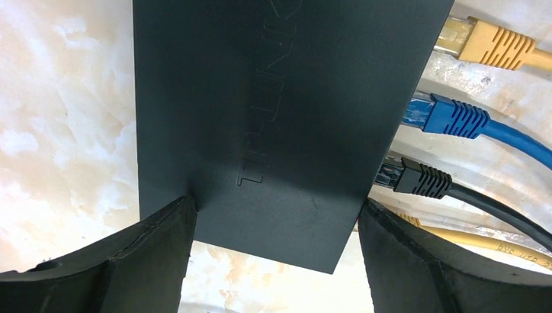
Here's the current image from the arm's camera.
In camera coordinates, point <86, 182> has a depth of 19 centimeters.
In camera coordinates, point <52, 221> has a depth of 21 centimeters.
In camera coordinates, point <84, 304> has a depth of 6 centimeters.
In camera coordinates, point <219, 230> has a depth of 16 centimeters.
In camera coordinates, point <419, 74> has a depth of 11 centimeters.
